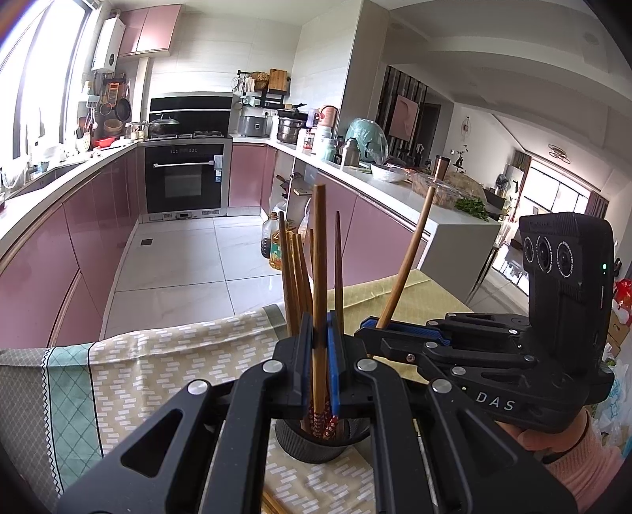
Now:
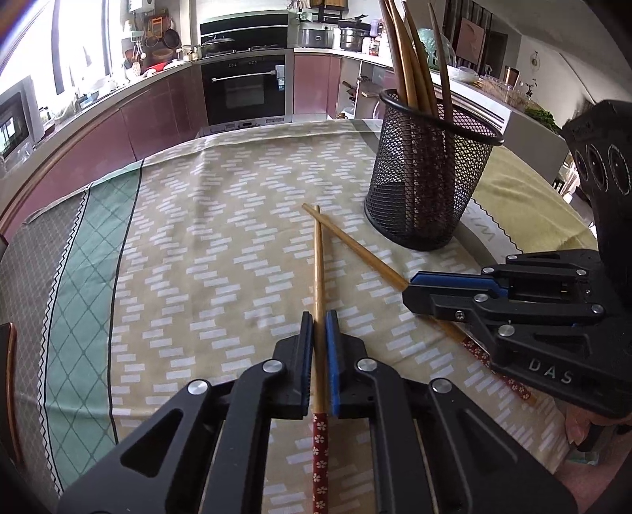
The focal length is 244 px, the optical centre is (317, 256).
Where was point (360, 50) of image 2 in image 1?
[295, 143]
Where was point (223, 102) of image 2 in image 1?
[162, 191]
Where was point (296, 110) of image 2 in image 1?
[231, 202]
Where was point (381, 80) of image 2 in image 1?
[312, 179]
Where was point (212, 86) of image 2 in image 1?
[153, 172]
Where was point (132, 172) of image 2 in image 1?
[82, 366]
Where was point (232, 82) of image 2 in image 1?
[172, 169]
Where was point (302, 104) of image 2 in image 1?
[237, 196]
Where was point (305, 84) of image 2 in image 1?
[241, 176]
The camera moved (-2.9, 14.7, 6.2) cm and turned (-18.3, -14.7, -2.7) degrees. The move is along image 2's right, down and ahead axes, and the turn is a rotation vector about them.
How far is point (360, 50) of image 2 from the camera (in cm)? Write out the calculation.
In image 1: (295, 143)
Lens distortion: too large to triangulate
Depth: about 138.4 cm
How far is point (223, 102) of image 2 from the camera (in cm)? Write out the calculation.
In image 1: (162, 191)
Lens distortion: too large to triangulate
Depth: about 175.8 cm
